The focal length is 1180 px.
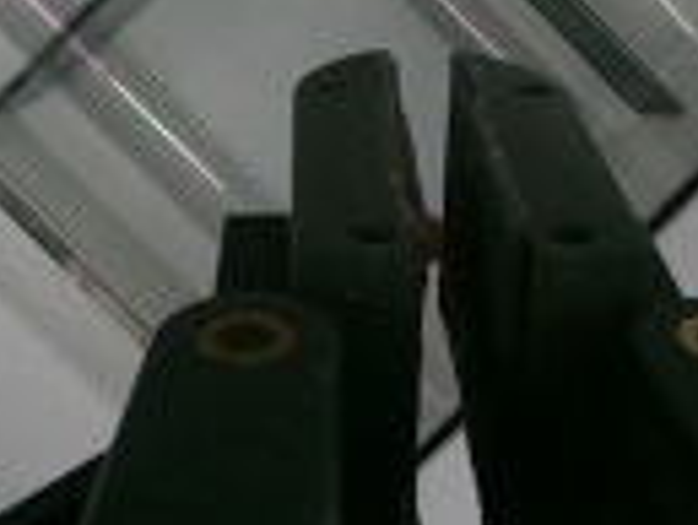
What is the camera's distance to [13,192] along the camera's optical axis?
166 millimetres

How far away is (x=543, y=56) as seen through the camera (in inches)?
6.55

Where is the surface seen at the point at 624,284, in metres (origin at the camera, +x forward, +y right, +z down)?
(0.075, 0.017, 0.001)

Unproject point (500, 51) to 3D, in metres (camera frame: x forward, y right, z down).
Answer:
(0.166, 0.022, -0.030)

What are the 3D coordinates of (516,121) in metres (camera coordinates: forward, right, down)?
(0.088, 0.013, -0.011)

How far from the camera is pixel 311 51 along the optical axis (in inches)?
6.50

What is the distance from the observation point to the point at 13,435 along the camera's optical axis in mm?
174

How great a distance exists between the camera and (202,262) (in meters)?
0.170

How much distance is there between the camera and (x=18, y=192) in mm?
166

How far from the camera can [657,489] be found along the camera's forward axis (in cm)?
6.9

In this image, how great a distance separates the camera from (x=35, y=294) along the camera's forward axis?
170 mm

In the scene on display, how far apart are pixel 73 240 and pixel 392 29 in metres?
0.055

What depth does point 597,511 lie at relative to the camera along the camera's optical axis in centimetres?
8.0
